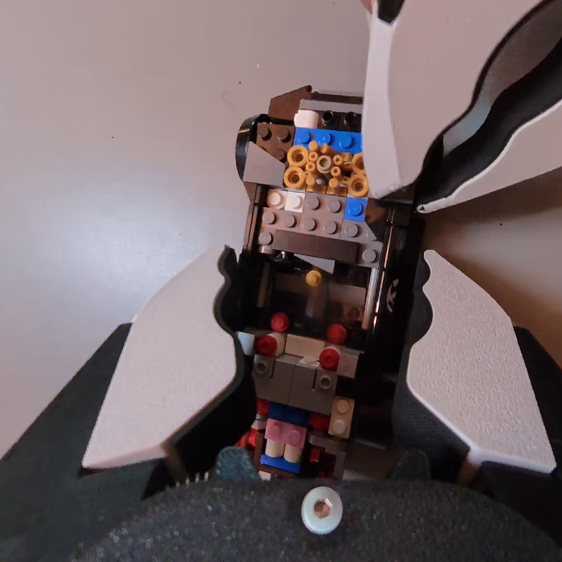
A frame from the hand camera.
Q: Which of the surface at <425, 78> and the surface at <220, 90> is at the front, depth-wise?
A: The surface at <425, 78>.
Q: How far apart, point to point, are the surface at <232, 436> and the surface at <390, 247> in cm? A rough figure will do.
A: 8 centimeters.
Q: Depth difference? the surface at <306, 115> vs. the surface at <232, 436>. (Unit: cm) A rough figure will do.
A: 5 centimeters.
